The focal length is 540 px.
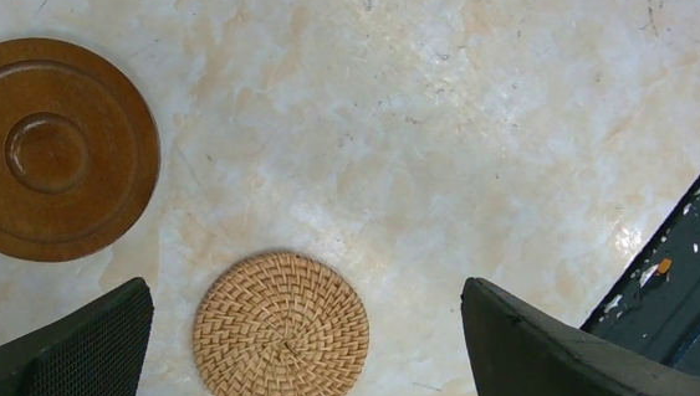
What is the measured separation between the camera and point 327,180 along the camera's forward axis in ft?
0.980

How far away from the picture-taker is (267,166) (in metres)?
0.290

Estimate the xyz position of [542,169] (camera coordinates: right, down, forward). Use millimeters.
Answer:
(113, -17, 329)

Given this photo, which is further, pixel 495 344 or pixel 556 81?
pixel 556 81

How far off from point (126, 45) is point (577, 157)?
264 mm

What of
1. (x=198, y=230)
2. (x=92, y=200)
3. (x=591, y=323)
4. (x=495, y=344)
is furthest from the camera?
(x=591, y=323)

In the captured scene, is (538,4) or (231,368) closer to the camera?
(231,368)

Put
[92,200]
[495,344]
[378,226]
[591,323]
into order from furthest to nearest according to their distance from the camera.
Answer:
1. [591,323]
2. [378,226]
3. [92,200]
4. [495,344]

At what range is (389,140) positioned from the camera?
30.5cm

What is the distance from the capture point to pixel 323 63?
293 millimetres

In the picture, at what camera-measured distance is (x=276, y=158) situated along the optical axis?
29.1 cm

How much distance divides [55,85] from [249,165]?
0.339ft

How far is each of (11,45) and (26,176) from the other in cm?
6.3

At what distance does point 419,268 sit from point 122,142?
17.8 cm

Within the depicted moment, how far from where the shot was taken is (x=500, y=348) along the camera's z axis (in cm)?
12.2

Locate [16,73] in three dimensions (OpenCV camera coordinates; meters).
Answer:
(-0.161, -0.060, 0.248)

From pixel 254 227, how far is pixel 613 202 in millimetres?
221

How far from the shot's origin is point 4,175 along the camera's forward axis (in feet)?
0.823

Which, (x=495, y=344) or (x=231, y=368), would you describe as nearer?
(x=495, y=344)

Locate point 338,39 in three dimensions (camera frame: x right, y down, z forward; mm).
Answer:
(-7, -85, 293)

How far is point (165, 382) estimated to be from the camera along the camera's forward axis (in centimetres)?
28.7

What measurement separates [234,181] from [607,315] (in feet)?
0.813

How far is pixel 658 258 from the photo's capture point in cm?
35.3
